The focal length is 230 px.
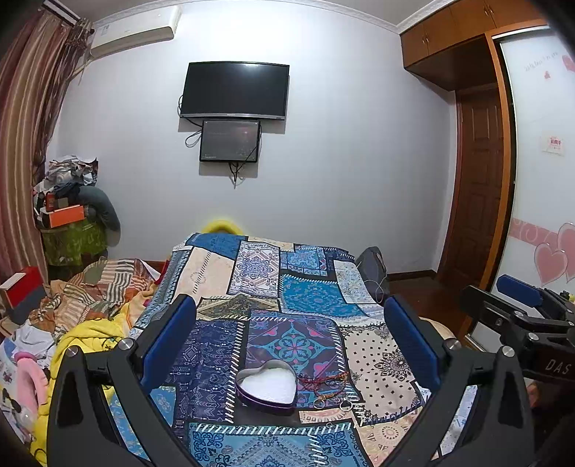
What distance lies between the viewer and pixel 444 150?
1.750m

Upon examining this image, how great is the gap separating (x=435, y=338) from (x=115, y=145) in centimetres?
196.9

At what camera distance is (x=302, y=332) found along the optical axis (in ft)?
1.479

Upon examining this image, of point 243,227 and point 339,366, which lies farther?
point 243,227

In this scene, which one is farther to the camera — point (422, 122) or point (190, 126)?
point (422, 122)

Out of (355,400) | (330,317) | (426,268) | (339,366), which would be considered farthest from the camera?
(426,268)

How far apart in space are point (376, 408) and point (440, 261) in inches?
89.06

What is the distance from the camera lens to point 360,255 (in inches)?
72.16

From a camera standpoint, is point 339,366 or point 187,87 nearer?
point 339,366

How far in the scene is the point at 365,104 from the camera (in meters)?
1.520

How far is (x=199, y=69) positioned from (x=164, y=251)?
1.381m

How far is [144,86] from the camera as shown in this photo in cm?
118.6

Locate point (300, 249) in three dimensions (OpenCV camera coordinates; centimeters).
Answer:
(5.8, 7.2, 100.1)

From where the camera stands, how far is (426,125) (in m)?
1.652

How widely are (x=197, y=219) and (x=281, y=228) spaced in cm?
62.3

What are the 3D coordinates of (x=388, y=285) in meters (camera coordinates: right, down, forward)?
(0.772, 0.401, 1.579)

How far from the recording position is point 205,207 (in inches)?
60.64

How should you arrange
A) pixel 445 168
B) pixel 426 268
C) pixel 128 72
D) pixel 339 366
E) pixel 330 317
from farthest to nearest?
pixel 426 268, pixel 445 168, pixel 128 72, pixel 330 317, pixel 339 366

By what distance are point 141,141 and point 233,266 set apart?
1.290 meters

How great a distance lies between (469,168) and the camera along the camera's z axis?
1.544 metres

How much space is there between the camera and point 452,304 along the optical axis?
5.263 feet

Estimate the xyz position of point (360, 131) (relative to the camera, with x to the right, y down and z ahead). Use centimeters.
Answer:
(57.4, -80.5, 157.8)

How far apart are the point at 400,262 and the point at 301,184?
1231 mm
